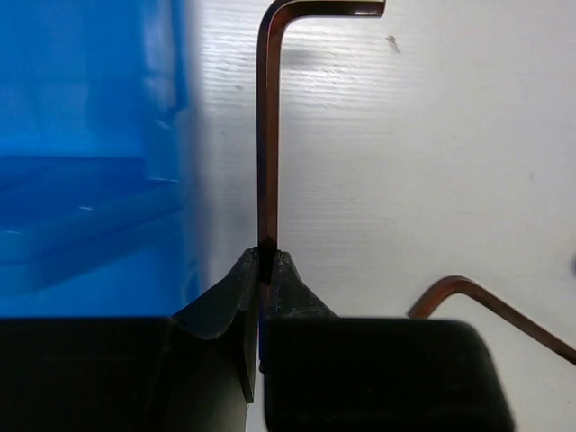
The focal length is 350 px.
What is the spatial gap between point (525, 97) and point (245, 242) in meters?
0.19

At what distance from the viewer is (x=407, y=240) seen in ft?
0.76

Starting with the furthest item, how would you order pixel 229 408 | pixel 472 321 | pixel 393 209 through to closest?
pixel 472 321, pixel 393 209, pixel 229 408

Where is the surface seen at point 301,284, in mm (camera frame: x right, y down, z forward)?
(6, 19, 103)

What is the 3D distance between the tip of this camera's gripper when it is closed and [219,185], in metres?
0.08

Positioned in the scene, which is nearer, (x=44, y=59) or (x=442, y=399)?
(x=442, y=399)

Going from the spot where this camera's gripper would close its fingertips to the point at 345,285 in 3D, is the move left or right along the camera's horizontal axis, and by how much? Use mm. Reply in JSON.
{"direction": "right", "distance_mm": 49}

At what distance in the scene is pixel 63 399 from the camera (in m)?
0.03

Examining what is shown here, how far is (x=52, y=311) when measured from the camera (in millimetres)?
237

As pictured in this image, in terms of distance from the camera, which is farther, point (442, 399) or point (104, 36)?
point (104, 36)

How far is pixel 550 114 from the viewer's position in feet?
0.68

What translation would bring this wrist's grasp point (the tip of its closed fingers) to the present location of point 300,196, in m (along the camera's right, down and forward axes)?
(0.017, -0.031, 0.069)

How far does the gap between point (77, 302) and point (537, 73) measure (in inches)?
12.54

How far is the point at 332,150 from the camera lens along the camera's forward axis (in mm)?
210

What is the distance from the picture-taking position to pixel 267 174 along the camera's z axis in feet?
0.43

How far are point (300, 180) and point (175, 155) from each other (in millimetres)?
74

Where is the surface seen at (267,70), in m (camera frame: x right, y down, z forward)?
(-0.004, -0.049, 0.116)

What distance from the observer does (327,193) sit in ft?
0.72

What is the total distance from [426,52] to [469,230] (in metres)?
0.12

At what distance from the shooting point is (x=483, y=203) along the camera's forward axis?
0.23 metres

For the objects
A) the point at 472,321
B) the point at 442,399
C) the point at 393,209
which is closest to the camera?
the point at 442,399

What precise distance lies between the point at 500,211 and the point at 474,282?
5.2 cm

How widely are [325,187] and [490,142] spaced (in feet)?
0.34

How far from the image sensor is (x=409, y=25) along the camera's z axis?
18.9 cm

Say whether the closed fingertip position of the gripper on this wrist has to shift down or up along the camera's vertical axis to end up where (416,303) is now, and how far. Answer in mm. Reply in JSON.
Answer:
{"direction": "down", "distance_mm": 42}

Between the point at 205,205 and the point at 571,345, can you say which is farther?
the point at 571,345

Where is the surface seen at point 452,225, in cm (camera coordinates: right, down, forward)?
(11.2, 0.4, 22.9)
